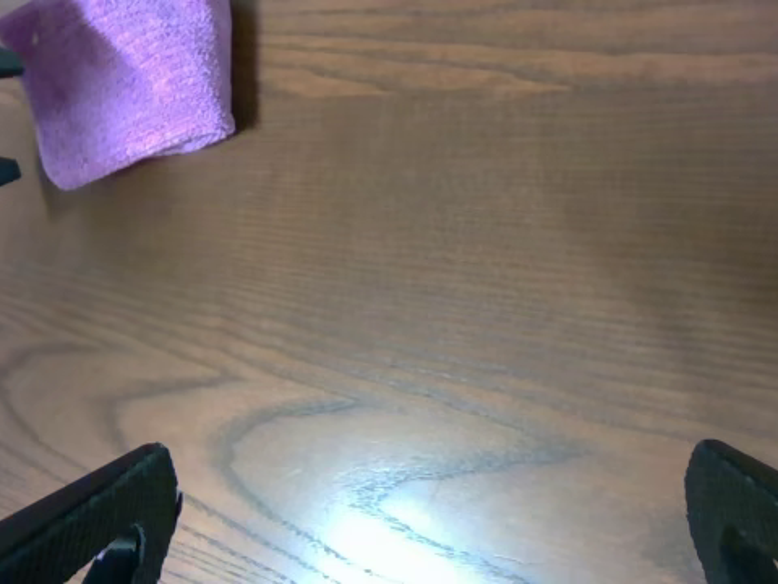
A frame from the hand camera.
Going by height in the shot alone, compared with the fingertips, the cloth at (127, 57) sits higher.
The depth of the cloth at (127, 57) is 33.2 cm.
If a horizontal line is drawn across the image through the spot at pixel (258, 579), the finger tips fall above it.
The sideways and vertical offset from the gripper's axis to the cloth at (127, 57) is 19.1 cm to the left and 6.8 cm up.
